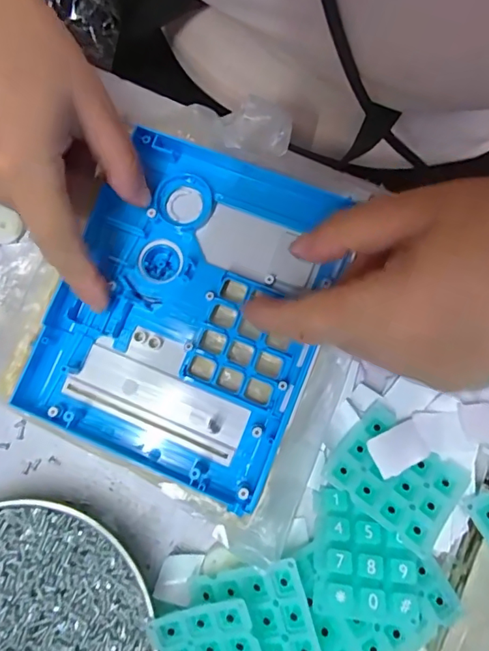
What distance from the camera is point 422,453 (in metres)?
0.271

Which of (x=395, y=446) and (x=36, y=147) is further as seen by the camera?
(x=395, y=446)

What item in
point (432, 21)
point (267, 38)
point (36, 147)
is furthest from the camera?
point (267, 38)

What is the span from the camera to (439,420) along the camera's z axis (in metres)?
0.278

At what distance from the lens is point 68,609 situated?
0.822 feet

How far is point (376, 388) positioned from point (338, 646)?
12.7 centimetres

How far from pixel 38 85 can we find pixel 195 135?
10.0cm

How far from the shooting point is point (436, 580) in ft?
0.866

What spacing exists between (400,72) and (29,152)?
180mm

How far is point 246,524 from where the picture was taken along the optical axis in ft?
0.802

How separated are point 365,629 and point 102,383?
6.87 inches

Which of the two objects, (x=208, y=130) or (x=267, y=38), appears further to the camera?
(x=267, y=38)

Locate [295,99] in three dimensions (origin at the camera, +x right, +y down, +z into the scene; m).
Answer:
(0.033, -0.151, 0.320)

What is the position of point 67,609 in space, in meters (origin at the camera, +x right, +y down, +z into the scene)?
(-0.090, 0.143, 0.250)

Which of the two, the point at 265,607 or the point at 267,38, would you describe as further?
the point at 267,38

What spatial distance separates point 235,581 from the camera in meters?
0.255

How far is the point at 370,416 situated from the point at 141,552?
5.70 inches

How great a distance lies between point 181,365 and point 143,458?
0.050 meters

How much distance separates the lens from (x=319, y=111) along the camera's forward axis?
0.321 metres

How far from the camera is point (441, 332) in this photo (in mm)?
178

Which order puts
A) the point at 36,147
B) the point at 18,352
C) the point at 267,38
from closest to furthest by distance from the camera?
the point at 36,147 < the point at 18,352 < the point at 267,38

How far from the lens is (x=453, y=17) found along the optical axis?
20.5 cm

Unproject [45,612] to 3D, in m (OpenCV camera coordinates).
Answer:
(-0.100, 0.143, 0.248)
